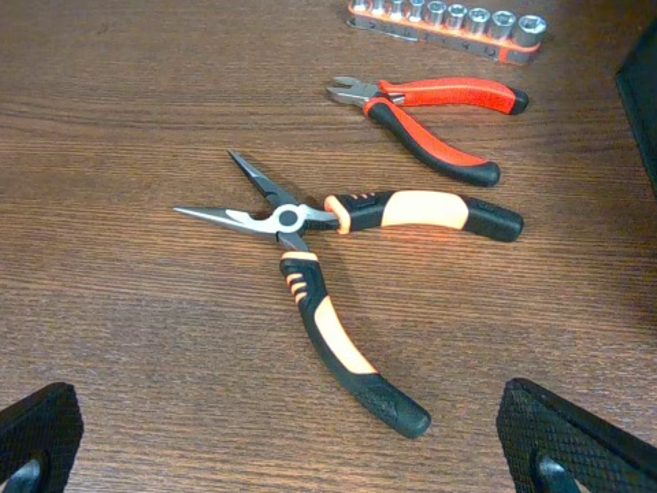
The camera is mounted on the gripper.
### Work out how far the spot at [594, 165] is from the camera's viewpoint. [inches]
It's roughly 9.6 inches from the lens.

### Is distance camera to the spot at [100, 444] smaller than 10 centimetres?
no

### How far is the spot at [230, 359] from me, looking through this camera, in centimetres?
It's roughly 19.3 centimetres from the lens.

